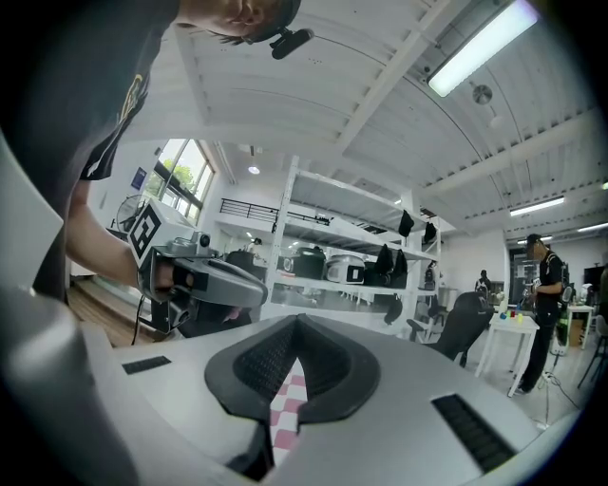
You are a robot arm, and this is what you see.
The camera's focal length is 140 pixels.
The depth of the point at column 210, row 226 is 5.9 meters.
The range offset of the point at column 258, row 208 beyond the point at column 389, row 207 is 5.6 meters.
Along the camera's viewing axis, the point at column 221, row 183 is 6.2 meters out.
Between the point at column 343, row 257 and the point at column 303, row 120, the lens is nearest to the point at column 343, row 257.
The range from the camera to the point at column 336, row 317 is 1.4 meters.
